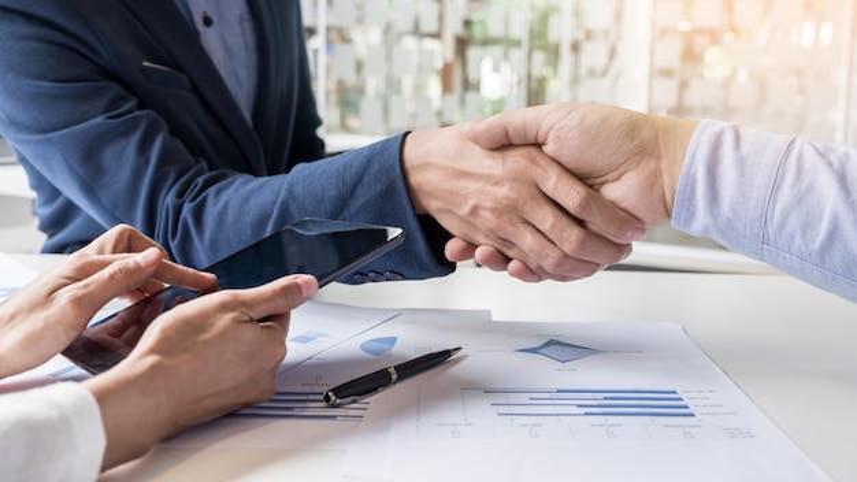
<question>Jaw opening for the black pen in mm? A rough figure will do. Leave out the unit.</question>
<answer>11</answer>
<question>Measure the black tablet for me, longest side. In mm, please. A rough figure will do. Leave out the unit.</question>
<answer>247</answer>
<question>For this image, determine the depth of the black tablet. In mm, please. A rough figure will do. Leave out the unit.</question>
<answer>887</answer>
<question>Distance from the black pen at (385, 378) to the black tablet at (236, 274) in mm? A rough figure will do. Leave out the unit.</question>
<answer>145</answer>
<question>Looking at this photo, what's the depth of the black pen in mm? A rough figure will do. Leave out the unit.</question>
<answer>816</answer>
